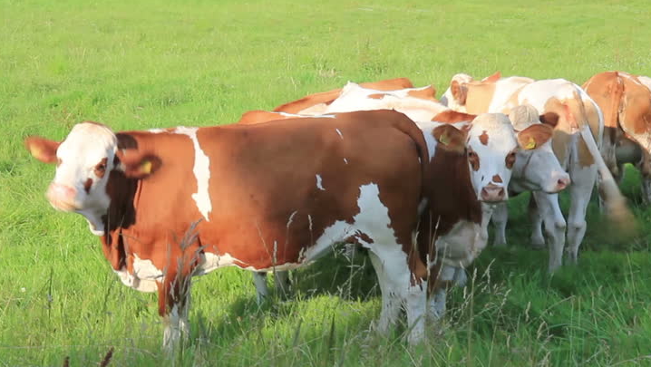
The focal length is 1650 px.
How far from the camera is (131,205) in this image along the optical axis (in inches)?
364

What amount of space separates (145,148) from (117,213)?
0.40m

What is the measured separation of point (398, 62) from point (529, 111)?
794 inches

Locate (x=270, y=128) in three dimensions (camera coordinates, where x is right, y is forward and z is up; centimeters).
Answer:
(-33, 981, 33)

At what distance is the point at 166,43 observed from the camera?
123ft

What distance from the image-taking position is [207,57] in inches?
1333

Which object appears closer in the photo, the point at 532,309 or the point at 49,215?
the point at 532,309

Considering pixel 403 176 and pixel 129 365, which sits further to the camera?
pixel 403 176

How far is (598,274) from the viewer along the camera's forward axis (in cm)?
1271

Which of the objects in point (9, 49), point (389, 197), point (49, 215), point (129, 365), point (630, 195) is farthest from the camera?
point (9, 49)

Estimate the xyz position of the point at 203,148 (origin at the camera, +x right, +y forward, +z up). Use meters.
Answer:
(-0.70, 9.44, 0.20)

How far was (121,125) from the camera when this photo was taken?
21.7 m

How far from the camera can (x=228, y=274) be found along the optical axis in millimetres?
12410

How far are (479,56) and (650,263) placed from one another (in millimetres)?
22779

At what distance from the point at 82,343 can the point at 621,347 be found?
293 cm

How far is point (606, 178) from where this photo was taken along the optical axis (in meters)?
14.0

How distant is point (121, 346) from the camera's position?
25.5 ft

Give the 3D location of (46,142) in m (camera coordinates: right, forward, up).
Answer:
(-1.54, 9.12, 0.23)

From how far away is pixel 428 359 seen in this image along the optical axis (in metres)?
7.68

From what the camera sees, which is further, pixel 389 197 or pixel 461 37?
pixel 461 37

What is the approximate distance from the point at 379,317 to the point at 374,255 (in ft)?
2.30

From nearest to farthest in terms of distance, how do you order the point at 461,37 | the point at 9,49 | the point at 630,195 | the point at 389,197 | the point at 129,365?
the point at 129,365 < the point at 389,197 < the point at 630,195 < the point at 9,49 < the point at 461,37

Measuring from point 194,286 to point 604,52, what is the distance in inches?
1055
